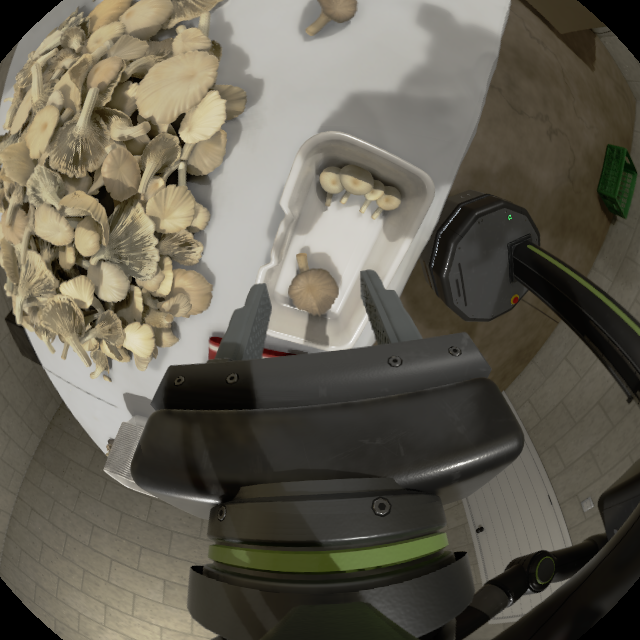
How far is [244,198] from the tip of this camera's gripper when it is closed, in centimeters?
10.1

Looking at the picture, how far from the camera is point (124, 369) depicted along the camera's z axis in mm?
296

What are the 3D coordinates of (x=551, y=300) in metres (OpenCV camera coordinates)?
(0.744, -0.063, 0.547)

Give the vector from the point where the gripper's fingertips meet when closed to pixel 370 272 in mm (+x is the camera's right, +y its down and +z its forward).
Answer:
(35, -9, -12)

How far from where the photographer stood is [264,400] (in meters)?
0.065

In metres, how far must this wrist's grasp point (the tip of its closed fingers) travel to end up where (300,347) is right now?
0.125

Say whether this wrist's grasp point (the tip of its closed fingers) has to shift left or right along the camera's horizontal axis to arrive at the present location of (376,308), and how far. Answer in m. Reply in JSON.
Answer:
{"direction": "right", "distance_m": 0.031}

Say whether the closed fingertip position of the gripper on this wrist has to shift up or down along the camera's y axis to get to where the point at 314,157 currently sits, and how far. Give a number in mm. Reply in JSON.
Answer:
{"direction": "up", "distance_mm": 94}

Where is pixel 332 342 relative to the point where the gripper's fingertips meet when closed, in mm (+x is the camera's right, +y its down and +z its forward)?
(16, 41, 71)

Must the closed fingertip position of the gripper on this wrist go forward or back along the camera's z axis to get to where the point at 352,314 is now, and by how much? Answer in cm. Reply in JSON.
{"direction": "forward", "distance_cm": 6.3}

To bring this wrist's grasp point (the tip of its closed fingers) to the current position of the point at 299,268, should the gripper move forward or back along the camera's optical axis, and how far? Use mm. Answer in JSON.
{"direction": "forward", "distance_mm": 46}

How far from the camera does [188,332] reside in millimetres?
259

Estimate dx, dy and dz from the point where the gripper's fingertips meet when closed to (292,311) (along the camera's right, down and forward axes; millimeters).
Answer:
(-23, 12, 74)

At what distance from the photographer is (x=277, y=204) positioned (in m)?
0.187

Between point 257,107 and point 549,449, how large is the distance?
222.2 centimetres

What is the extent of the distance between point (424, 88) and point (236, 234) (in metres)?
0.207

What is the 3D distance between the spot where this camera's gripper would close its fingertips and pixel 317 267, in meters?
0.061

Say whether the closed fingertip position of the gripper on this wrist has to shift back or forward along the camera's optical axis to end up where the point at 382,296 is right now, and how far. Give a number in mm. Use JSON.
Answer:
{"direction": "back", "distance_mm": 38}

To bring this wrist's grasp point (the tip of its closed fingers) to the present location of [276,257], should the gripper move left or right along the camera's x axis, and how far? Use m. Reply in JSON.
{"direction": "left", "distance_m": 0.029}

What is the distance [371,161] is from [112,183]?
0.594 feet
